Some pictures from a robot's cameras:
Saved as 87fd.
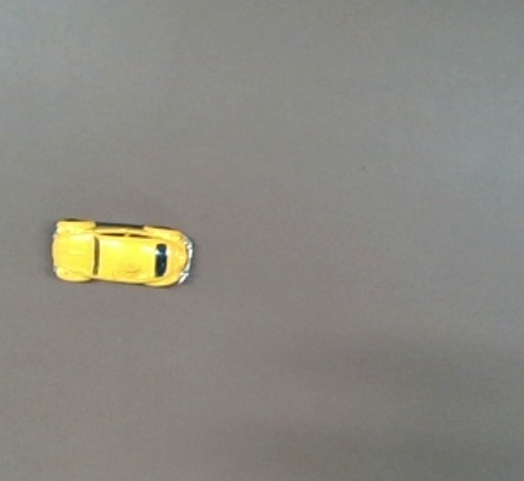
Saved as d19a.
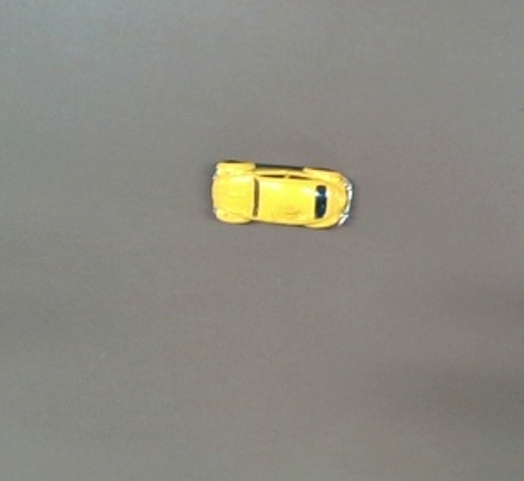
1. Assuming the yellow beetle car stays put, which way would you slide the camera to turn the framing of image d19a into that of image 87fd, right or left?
right
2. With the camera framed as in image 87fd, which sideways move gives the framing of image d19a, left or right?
left
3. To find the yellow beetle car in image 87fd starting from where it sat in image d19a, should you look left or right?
left
